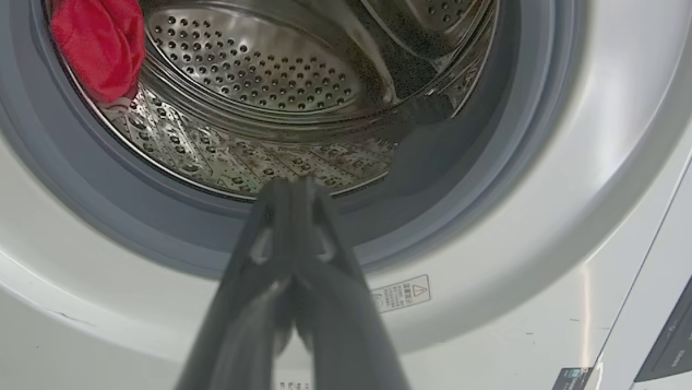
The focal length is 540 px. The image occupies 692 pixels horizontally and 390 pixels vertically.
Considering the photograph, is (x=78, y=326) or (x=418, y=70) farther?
(x=418, y=70)

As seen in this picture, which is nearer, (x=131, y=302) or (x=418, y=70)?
(x=131, y=302)

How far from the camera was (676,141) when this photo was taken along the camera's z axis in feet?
1.058

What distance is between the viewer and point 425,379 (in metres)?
0.438

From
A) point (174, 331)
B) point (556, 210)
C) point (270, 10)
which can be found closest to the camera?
point (556, 210)

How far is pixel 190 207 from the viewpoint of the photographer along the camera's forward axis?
0.417 m

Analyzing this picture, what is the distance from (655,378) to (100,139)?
0.478 metres

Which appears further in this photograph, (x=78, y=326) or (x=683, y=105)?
(x=78, y=326)

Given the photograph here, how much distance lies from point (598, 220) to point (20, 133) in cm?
37.5

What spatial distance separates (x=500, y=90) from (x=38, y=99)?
0.289 m

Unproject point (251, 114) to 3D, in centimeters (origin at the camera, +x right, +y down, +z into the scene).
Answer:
(-13.4, -11.4, 74.8)

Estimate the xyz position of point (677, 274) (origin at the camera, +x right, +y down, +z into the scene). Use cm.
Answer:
(22.6, 5.4, 38.6)

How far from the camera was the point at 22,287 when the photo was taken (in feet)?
1.250

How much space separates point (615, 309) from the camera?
0.401m

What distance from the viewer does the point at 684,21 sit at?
0.292m

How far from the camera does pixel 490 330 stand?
0.406m

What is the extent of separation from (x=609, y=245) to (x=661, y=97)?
0.328 ft

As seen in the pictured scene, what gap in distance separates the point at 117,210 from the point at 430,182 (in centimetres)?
21.9

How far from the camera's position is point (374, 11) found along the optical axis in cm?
67.4

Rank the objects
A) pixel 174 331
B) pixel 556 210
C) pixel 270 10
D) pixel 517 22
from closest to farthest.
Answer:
pixel 517 22 < pixel 556 210 < pixel 174 331 < pixel 270 10

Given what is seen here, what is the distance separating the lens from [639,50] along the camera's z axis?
303 mm

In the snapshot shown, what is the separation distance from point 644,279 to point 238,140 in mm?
512

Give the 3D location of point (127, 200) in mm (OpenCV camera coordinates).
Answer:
(-157, 4, 375)
